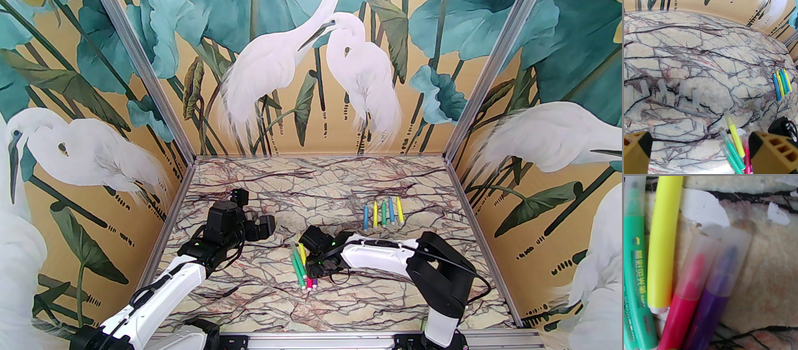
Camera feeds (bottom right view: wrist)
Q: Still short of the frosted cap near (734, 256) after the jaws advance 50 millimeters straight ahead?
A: no
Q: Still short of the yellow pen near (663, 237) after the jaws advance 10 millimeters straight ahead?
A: yes
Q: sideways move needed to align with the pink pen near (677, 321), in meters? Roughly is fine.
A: left 0.02 meters
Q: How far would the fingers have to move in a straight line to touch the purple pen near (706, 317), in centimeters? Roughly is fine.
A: approximately 2 centimeters
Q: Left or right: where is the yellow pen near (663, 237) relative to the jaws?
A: left
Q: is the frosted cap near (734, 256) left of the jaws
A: no
